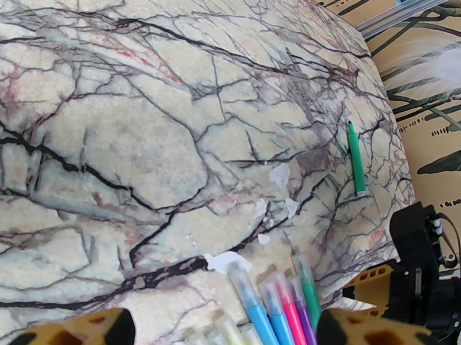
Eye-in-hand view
**Question:** To bring the camera into contact with one of the teal pen located at [218, 343] or the green pen located at [352, 137], which needs more travel?
**Answer:** the green pen

**Question:** Looking at this photo, which side of the green pen located at [352, 137] holds the teal pen located at [218, 343], right or left?
**Answer:** left

**Question:** From the middle of the image, which direction, right or left, should a sideways sweep go so that it reaches the border having never met the green pen located at [352, 137]?
**Answer:** left

